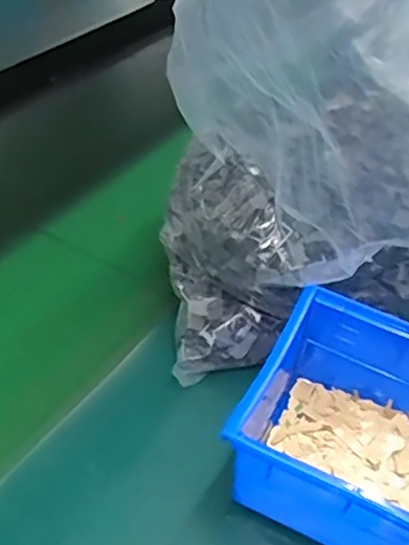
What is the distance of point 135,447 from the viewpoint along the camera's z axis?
1.105 feet

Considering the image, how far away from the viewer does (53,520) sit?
30.4 centimetres

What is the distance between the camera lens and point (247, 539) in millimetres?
314

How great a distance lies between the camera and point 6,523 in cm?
30.0

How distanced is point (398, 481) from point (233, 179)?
0.190 metres

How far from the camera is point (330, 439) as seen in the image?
34.5cm

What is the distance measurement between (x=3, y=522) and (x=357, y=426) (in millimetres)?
186

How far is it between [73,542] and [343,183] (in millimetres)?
233

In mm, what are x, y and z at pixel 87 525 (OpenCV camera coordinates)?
(-55, 119, 305)

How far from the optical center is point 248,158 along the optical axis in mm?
369

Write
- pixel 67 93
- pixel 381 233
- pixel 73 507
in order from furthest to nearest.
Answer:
pixel 67 93, pixel 381 233, pixel 73 507

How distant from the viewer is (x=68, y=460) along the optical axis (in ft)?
1.065

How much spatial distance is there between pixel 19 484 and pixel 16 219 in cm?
71.1

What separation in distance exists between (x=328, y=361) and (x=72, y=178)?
0.671 m

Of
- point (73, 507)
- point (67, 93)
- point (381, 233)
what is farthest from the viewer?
point (67, 93)

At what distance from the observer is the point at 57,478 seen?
317 mm

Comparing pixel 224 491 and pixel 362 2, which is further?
pixel 362 2

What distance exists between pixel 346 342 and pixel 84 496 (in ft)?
0.513

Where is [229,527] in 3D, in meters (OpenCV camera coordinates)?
(0.013, 0.126, 0.317)

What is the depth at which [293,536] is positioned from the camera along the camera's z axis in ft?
1.029

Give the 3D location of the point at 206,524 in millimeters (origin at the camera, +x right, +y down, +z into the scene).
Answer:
(1, 125, 317)

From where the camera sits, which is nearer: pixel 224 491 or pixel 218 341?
pixel 224 491
